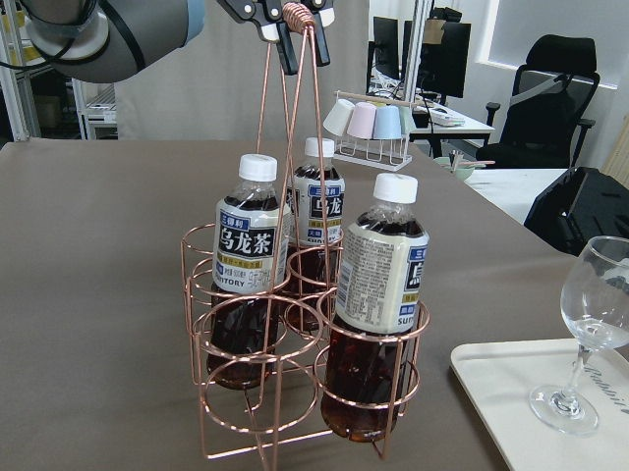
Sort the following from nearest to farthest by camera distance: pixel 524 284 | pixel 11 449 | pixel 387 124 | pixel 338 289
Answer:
pixel 338 289 → pixel 11 449 → pixel 524 284 → pixel 387 124

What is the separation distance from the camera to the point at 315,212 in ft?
1.507

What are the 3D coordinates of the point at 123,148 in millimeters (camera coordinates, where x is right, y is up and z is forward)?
(-548, 244, 1294)

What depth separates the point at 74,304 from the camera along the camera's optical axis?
62.4cm

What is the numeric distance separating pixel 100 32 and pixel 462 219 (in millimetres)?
765

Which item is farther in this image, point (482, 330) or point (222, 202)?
point (482, 330)

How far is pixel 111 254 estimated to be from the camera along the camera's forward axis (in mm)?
751

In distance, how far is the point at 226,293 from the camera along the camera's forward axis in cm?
36.6

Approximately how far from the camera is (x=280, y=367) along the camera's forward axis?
14.33 inches

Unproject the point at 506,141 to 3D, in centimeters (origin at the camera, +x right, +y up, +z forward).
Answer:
(134.5, 65.2, 320.2)

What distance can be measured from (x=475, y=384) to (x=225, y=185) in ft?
2.390

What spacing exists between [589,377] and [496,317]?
136mm

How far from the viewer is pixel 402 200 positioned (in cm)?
32.1

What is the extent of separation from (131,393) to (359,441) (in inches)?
10.59

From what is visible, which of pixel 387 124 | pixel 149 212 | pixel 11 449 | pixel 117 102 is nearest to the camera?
pixel 11 449

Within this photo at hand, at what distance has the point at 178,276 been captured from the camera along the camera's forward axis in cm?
70.2

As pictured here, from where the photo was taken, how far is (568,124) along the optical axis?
299.2 cm

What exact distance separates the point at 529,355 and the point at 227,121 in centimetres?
166.3

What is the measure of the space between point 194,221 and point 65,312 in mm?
321

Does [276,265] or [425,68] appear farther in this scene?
[425,68]

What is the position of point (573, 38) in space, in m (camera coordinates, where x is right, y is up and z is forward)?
(1.645, 1.249, 2.889)

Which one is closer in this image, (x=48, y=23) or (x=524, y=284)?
(x=48, y=23)

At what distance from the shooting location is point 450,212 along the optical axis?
0.987m
